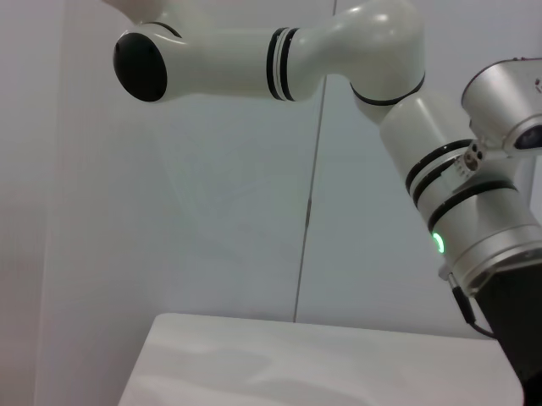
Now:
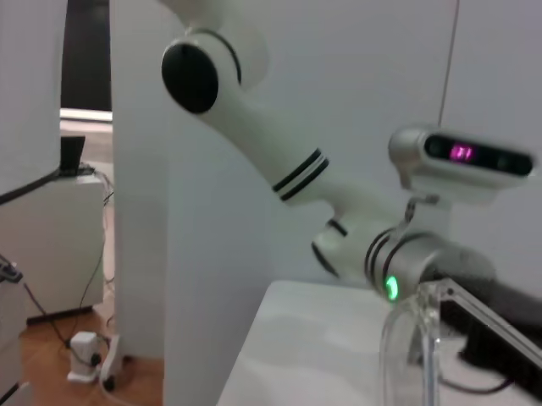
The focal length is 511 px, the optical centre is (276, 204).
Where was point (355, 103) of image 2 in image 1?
[240, 143]
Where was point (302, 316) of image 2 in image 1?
[190, 346]
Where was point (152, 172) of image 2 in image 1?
[12, 222]
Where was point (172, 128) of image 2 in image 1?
[54, 159]
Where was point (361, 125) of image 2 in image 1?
[245, 164]
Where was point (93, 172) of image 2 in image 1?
out of view
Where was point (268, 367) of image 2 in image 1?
[159, 390]
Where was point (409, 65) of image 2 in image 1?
[287, 112]
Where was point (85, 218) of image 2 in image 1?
out of view
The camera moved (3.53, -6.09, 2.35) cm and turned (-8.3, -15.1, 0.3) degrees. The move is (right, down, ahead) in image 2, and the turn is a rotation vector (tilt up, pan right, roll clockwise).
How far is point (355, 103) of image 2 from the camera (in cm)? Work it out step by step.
In image 1: (240, 143)
Lens distortion: small
Without the rotation = (240, 143) rotated by (8.3, 15.1, -0.3) degrees = (377, 64)
Disparity in y = 64 - 103 = -39 px
Pixels from centre = 64 - 204 = -140 px
Depth = (focal length × move down - pixels from centre × move ahead) / disparity = (511 × (-6.09) - (-140) × 2.35) / (-39) = (-3111.99 - (-329)) / (-39) = -2782.99 / (-39) = 71.4 cm
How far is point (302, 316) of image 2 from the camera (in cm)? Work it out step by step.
In image 1: (190, 346)
Lens distortion: small
Without the rotation = (190, 346) rotated by (8.3, 15.1, -0.3) degrees = (327, 268)
Disparity in y = 268 - 316 = -48 px
Pixels from centre = 268 - 204 = 64 px
Depth = (focal length × move down - pixels from centre × move ahead) / disparity = (511 × (-6.09) - 64 × 2.35) / (-48) = (-3111.99 - 150.4) / (-48) = -3262.39 / (-48) = 68.0 cm
